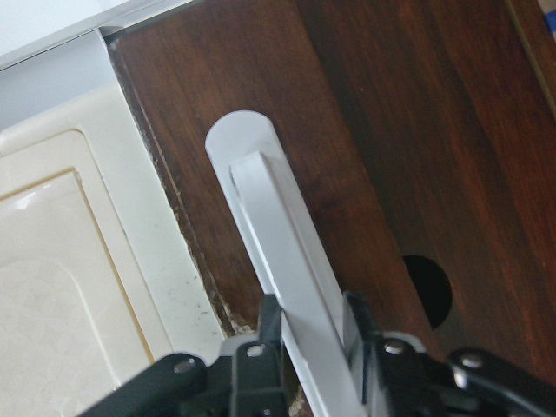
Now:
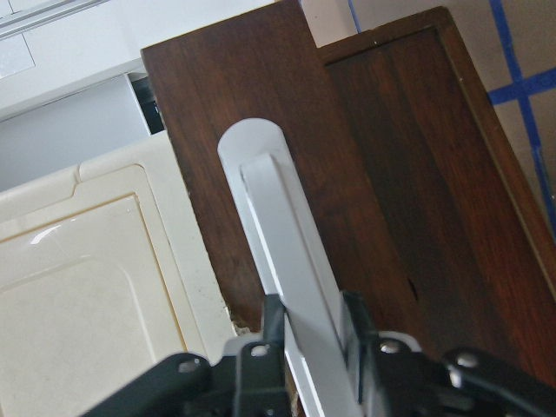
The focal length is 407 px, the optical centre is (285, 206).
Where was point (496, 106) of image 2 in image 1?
[554, 33]
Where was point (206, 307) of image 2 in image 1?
[179, 314]
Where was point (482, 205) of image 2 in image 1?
[537, 168]
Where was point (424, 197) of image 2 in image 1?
[461, 161]
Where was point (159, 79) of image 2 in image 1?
moved
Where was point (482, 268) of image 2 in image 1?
[536, 251]
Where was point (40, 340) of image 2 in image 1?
out of view
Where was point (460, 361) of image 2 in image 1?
on the gripper
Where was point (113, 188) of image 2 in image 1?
[45, 163]
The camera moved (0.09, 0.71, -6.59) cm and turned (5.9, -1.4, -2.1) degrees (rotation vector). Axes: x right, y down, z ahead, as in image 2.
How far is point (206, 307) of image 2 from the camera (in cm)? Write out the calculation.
Match in image 1: (179, 314)
Lens distortion: small
With the camera's turn undone = (179, 314) rotated by (-5.9, 1.4, 2.1) degrees = (181, 355)
Disparity in y = 355 - 307 = 48 px
Pixels from centre = 355 - 206 = 149 px
Depth = (focal length * move down - pixels from centre * move ahead) / disparity = (407 * 0.71 - 149 * (-6.59)) / 48 = (288.97 - (-981.91)) / 48 = 1270.88 / 48 = 26.5 cm
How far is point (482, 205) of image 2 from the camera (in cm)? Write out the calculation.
Match in image 1: (537, 168)
Lens distortion: small
With the camera's turn undone = (537, 168) rotated by (-5.9, 1.4, 2.1) degrees = (551, 219)
Disparity in x = 551 - 482 = 69 px
Pixels from centre = 551 - 285 = 266 px
Depth = (focal length * move right - pixels from centre * move ahead) / disparity = (407 * 0.09 - 266 * (-6.59)) / 69 = (36.63 - (-1752.94)) / 69 = 1789.57 / 69 = 25.9 cm
